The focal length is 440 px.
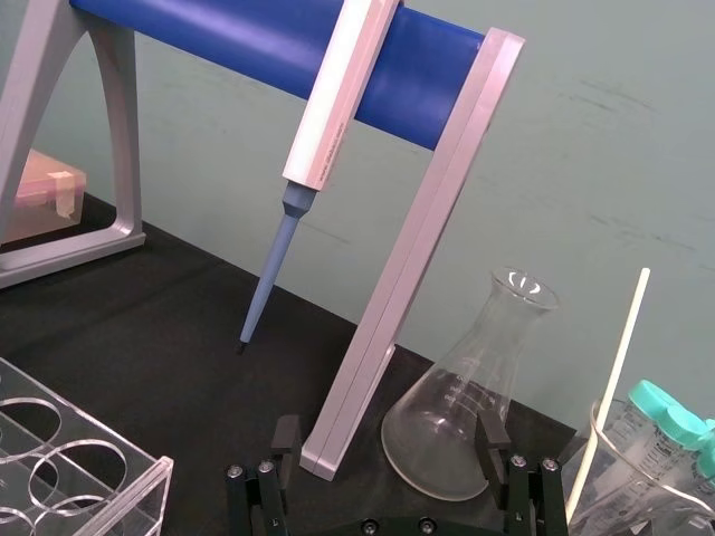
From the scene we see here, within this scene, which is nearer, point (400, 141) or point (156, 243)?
point (156, 243)

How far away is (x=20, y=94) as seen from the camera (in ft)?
0.932

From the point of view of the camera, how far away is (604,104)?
1.816 ft

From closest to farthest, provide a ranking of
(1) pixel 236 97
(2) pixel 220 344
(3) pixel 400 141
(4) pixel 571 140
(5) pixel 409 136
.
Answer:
(5) pixel 409 136, (2) pixel 220 344, (4) pixel 571 140, (3) pixel 400 141, (1) pixel 236 97

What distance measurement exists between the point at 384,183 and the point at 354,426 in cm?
45.6

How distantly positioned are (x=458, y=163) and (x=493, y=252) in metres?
0.449

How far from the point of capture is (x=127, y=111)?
1.184ft

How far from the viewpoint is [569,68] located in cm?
55.3

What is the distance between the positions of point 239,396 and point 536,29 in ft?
1.824

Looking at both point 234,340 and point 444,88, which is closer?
point 444,88

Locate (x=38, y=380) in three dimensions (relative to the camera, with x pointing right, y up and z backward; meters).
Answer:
(-0.203, -0.066, -0.273)

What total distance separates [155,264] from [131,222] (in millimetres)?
48

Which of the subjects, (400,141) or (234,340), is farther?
(400,141)

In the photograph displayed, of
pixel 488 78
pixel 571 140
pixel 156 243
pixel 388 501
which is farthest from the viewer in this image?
pixel 571 140

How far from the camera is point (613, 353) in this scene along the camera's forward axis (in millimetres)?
645

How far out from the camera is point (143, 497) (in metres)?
0.178

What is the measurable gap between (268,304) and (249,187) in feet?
1.223

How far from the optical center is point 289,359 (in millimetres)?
369

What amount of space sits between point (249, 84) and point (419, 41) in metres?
0.519

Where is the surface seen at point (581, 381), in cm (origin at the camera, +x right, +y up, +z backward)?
(33.9, -16.4, -67.5)

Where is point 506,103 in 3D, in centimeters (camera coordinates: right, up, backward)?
(19.4, 23.1, -58.7)

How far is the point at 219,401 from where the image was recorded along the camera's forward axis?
1.002 feet

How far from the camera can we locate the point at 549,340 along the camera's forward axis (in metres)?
0.670
